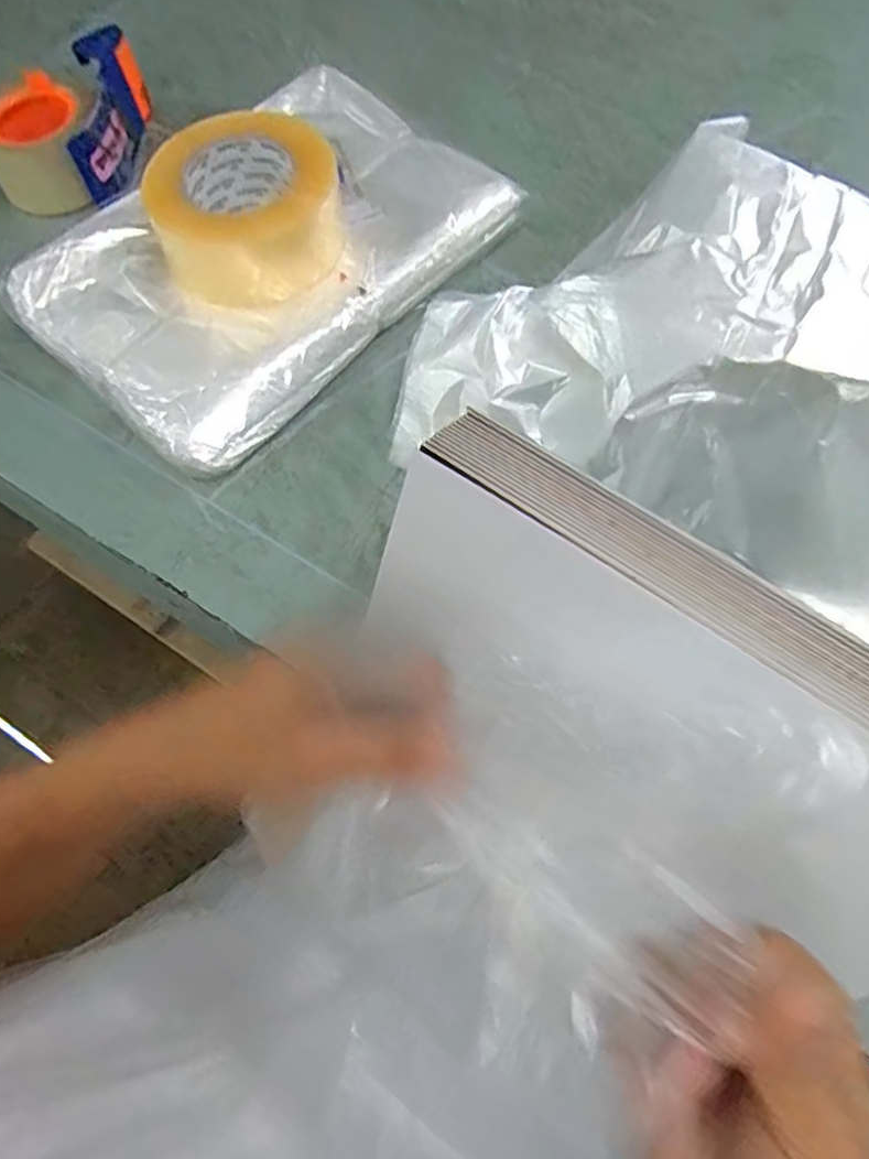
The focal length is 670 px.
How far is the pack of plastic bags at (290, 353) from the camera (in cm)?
51.2
